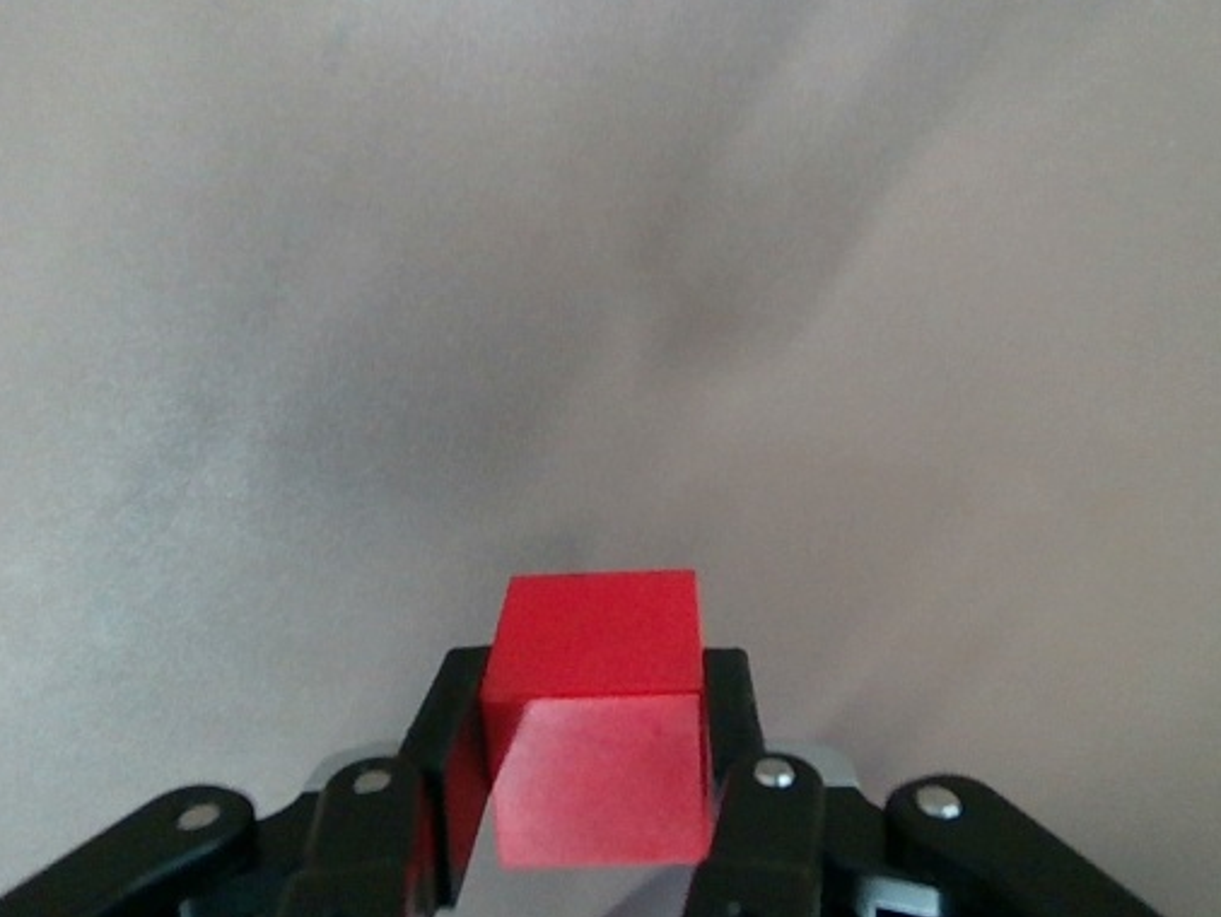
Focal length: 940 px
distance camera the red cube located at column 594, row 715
About 142 millimeters from the camera.

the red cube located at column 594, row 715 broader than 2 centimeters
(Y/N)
Y.

